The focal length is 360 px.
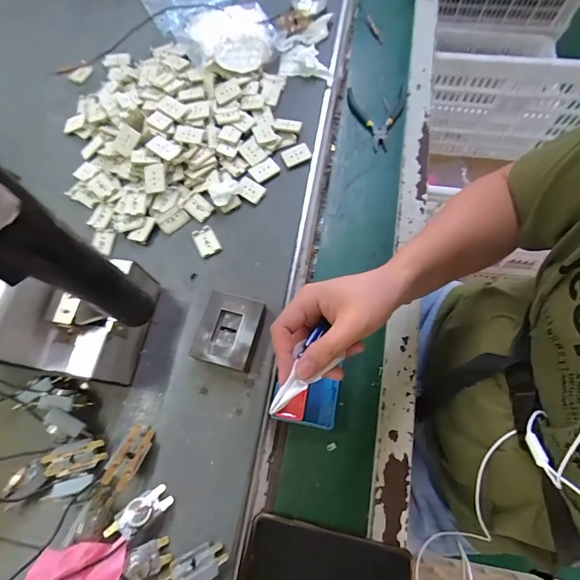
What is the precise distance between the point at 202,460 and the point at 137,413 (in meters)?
0.092

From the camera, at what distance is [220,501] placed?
0.363 meters

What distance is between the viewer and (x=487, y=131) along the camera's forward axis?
0.978 meters

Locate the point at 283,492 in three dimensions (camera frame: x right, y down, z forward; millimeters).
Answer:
(-7, 221, 391)

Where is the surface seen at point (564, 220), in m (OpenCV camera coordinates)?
(0.241, -0.061, 0.317)

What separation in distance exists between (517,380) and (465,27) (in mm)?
1594

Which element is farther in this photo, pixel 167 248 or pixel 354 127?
pixel 354 127

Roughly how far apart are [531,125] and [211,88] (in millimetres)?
876

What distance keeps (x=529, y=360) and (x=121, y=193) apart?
520 mm

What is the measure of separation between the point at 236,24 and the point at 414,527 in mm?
786

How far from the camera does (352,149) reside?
55.1 cm

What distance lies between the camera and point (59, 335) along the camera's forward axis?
344 millimetres

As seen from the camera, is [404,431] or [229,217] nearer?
[404,431]

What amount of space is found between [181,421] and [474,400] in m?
0.324

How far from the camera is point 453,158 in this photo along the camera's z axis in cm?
105.0

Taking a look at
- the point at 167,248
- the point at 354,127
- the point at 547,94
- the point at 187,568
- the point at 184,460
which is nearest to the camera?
the point at 187,568

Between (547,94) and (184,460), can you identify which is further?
(547,94)

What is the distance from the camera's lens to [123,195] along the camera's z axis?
0.478 m

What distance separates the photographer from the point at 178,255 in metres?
0.461

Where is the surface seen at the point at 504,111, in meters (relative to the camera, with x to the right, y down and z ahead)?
(0.552, -0.459, 0.928)

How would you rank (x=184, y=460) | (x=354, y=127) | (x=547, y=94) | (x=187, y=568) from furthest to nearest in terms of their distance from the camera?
(x=547, y=94) → (x=354, y=127) → (x=184, y=460) → (x=187, y=568)

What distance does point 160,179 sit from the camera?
47.5 centimetres

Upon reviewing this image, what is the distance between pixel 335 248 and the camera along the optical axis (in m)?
0.496
